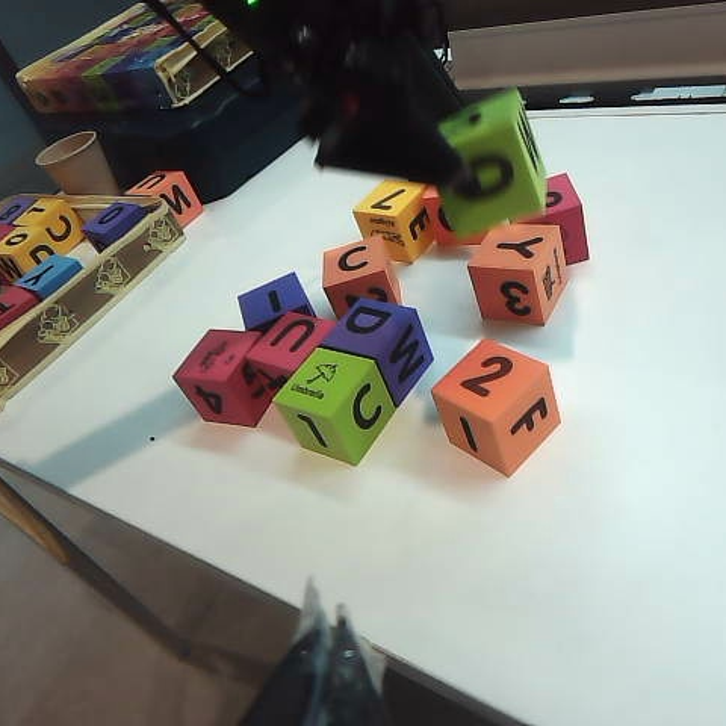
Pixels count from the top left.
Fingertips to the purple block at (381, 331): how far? 36.7 centimeters from the fingertips.
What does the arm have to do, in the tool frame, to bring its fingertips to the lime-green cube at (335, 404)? It's 3.3 centimeters left, 16.2 centimeters down and 28.4 centimeters forward in the gripper's frame.
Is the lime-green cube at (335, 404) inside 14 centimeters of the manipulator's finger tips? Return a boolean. False
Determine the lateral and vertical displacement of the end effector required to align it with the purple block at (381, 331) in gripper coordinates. In the gripper's frame, pointing the fingers straight at the purple block at (381, 331) calls for a shift of 0.5 centimeters left and 14.1 centimeters down.
